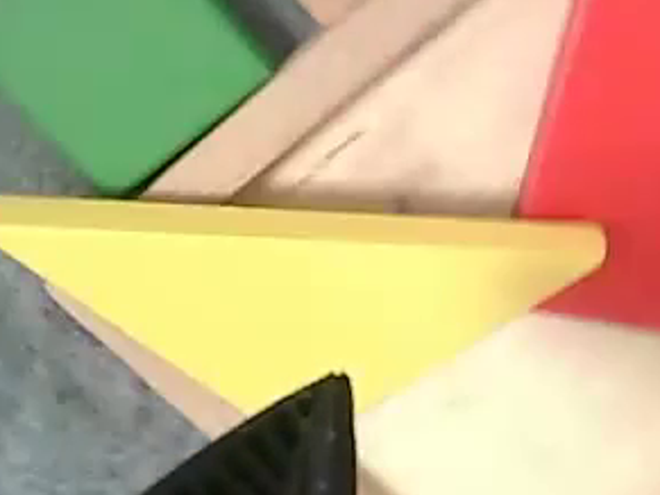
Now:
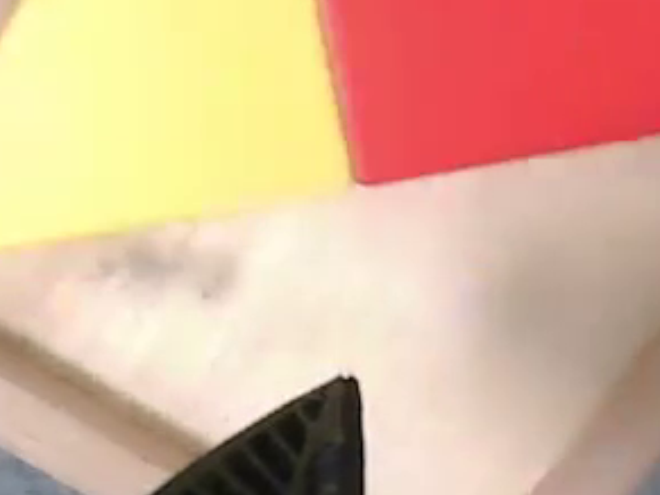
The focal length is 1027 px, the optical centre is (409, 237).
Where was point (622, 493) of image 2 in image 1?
out of view
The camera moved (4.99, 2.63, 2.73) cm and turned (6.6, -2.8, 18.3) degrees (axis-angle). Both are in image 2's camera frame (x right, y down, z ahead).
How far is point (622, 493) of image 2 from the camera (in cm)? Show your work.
In image 1: out of view, so can't triangulate
Depth ≈ 16.3 cm
